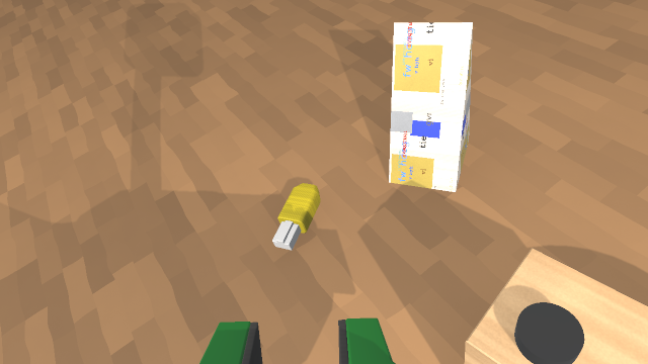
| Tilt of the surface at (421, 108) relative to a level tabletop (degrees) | 62° |
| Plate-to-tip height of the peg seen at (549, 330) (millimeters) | 7 mm |
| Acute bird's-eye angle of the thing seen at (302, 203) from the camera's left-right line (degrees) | 68° |
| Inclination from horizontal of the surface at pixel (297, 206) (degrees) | 0° |
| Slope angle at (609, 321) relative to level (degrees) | 0° |
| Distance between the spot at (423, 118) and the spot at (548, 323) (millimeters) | 149 mm |
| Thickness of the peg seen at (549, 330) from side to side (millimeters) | 18 mm |
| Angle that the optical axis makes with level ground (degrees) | 47° |
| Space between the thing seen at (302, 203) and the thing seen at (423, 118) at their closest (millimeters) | 46 mm |
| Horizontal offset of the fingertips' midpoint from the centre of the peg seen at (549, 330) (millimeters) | 75 mm |
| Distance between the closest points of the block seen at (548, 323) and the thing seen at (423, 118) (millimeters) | 85 mm |
